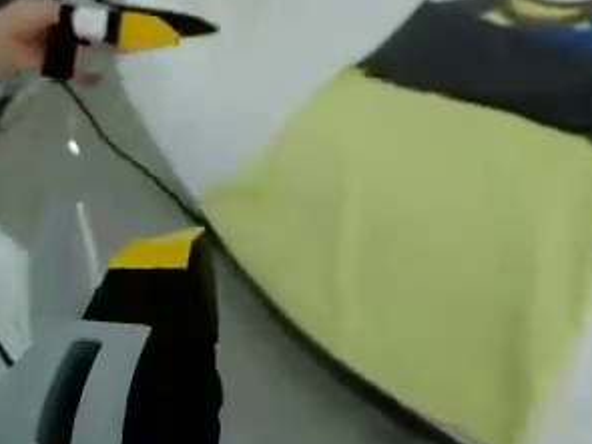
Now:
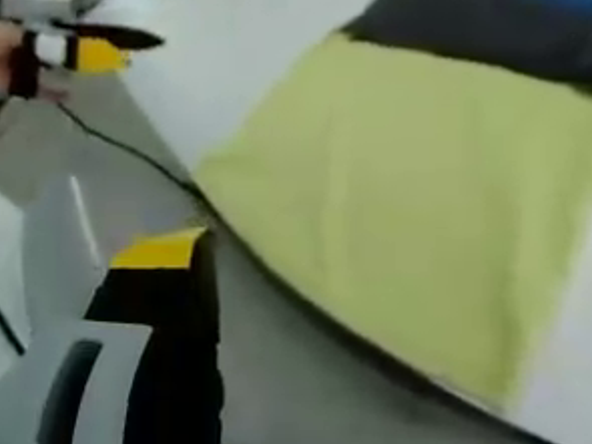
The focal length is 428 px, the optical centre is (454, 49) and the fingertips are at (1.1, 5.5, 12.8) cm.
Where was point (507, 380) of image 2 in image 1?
[516, 430]
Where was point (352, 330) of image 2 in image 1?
[359, 374]
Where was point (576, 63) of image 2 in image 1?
out of view
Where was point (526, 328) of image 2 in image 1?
[537, 376]
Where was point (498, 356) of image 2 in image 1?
[508, 405]
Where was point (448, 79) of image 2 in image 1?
[464, 124]
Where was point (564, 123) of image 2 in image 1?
[582, 175]
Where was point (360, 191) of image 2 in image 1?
[373, 230]
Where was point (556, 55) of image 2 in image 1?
[575, 104]
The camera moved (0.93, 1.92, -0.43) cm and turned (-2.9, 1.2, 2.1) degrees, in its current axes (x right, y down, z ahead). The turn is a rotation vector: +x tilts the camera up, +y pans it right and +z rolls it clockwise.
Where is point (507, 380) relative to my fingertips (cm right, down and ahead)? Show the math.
Match in image 1: (516, 430)
Lens distortion: too large to triangulate
Estimated depth ≈ 17.5 cm
Right of the camera ≈ 2.8 cm
Down from the camera ≈ 17.5 cm
From the fingertips = (right, down, depth) − fingertips = (2.8, 17.5, 17.5) − (1.1, 5.5, 12.8) = (1.7, 12.0, 4.7) cm
Is that point where the fingertips would close? no
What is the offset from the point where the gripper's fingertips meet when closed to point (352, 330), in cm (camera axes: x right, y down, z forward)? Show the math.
Match in image 1: (359, 374)
Lens distortion: too large to triangulate
Estimated depth ≈ 22.2 cm
Right of the camera ≈ -6.4 cm
Down from the camera ≈ 17.7 cm
From the fingertips = (right, down, depth) − fingertips = (-6.4, 17.7, 22.2) − (1.1, 5.5, 12.8) = (-7.5, 12.2, 9.4) cm
Is that point where the fingertips would close? no
